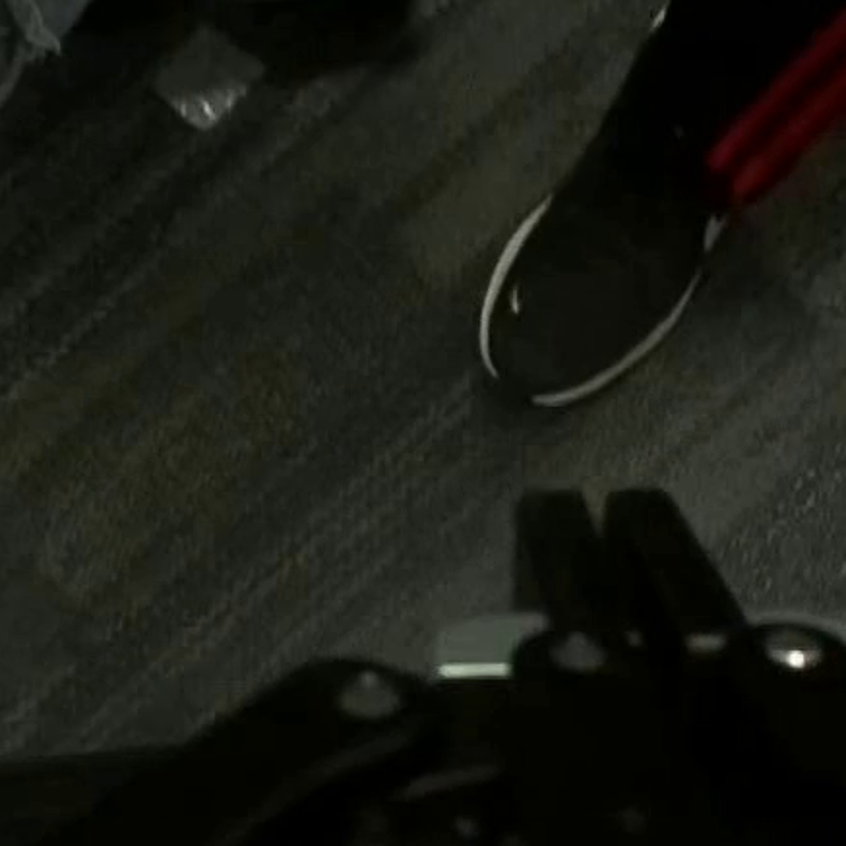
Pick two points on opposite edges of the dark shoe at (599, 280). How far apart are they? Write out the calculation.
Real span ≈ 12.6 cm
Endpoints: (525, 221), (666, 334)
Span in pixels = √((666 - 525)² + (334 - 221)²) = 181 px
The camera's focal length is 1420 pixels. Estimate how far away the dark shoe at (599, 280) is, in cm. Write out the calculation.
Depth = focal length · real span / span in pixels = 1420 · 12.6 / 181 = 98.9 cm
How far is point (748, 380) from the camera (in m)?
1.02
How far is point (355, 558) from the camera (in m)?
1.02
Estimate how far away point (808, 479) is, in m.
1.03
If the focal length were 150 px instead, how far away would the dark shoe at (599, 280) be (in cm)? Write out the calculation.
Depth = focal length · real span / span in pixels = 150 · 12.6 / 181 = 10.4 cm
